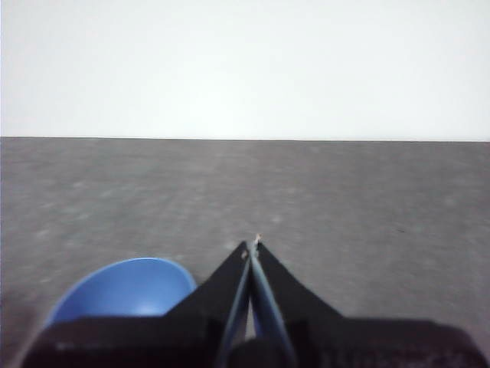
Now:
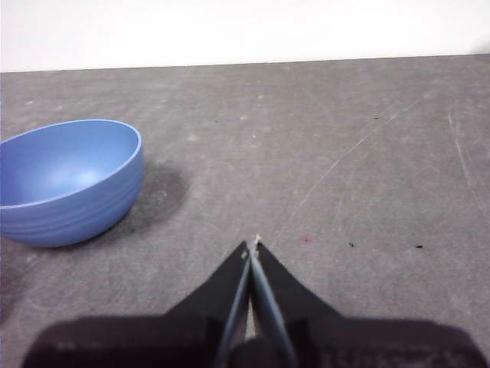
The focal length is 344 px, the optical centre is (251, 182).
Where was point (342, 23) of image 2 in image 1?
[369, 109]
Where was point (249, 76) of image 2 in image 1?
[279, 158]
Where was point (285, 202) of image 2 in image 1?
hidden
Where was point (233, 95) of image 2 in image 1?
[265, 186]
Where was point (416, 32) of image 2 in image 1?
[440, 119]
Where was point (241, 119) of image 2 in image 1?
[274, 222]
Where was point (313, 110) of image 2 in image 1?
[342, 215]
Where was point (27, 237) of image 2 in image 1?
out of view
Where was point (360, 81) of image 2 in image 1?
[386, 175]
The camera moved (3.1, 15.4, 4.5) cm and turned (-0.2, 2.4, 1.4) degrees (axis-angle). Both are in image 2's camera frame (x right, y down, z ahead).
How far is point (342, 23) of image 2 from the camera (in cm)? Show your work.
In image 1: (369, 109)
Lens distortion: small
With the camera's turn undone = (369, 109) rotated by (0.2, -2.4, -1.4) degrees = (351, 106)
Shift in y = 106 - 23 = 83 px
Pixels from centre = 106 - 182 = -76 px
Depth = (focal length * move down - pixels from centre * move ahead) / shift = (344 * 15.4 - (-76) * 4.5) / 83 = (5297.6 - (-342)) / 83 = 5639.6 / 83 = 67.9 cm
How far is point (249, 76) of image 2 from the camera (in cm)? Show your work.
In image 1: (279, 158)
Lens distortion: small
With the camera's turn undone = (279, 158) rotated by (0.2, -2.4, -1.4) degrees = (264, 156)
Shift in y = 156 - 76 = 80 px
Pixels from centre = 156 - 182 = -26 px
Depth = (focal length * move down - pixels from centre * move ahead) / shift = (344 * 15.4 - (-26) * 4.5) / 80 = (5297.6 - (-117)) / 80 = 5414.6 / 80 = 67.7 cm
